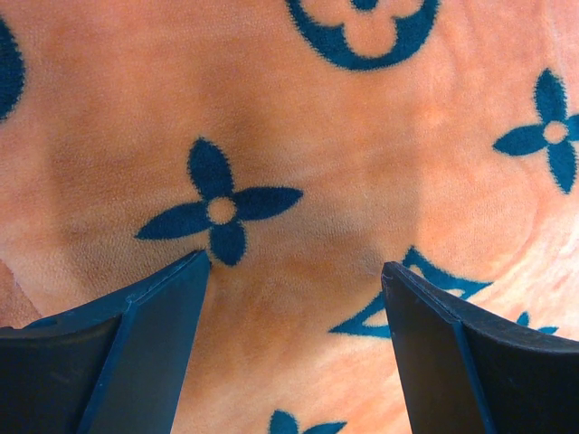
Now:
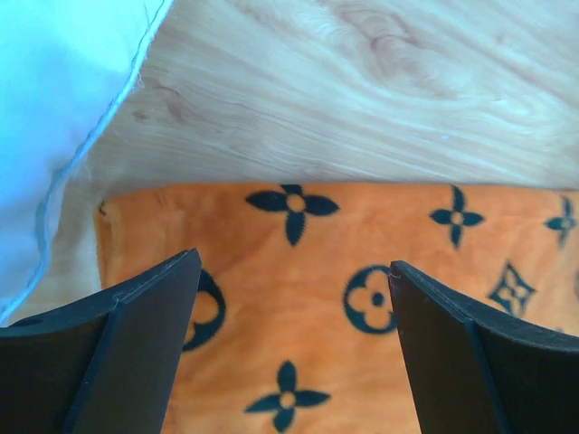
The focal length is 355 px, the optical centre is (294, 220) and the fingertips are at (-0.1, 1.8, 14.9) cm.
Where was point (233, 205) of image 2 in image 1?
out of view
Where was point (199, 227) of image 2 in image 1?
out of view
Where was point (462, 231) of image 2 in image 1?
out of view
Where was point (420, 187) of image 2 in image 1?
out of view
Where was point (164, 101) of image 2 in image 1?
out of view
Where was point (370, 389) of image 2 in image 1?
[379, 171]
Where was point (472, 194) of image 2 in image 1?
out of view
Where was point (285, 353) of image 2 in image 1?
[189, 124]
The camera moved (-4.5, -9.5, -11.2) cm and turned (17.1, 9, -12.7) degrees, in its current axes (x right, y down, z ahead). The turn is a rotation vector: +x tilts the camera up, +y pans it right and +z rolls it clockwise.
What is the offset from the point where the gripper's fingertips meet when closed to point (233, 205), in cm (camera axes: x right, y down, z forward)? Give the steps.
Same point in image 1: out of view, so can't triangulate
Depth by eye ≈ 21.2 cm
Right of the camera = (x - centre x) · depth / focal length = (233 - 294) · 21.2 / 355 = -3.6 cm
Down from the camera = (y - centre y) · depth / focal length = (205 - 220) · 21.2 / 355 = -0.9 cm
Offset = (right, down, depth) - fingertips = (-3.6, -0.9, 21.2) - (-0.1, 1.8, 14.9) = (-3.5, -2.7, 6.3) cm
Between the fingers? no
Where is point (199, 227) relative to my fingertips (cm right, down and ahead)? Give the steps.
Same point in image 1: out of view, so can't triangulate
Depth by eye ≈ 20.6 cm
Right of the camera = (x - centre x) · depth / focal length = (199 - 294) · 20.6 / 355 = -5.5 cm
Down from the camera = (y - centre y) · depth / focal length = (227 - 220) · 20.6 / 355 = 0.4 cm
Offset = (right, down, depth) - fingertips = (-5.5, 0.4, 20.6) - (-0.1, 1.8, 14.9) = (-5.4, -1.4, 5.7) cm
Between the fingers? no
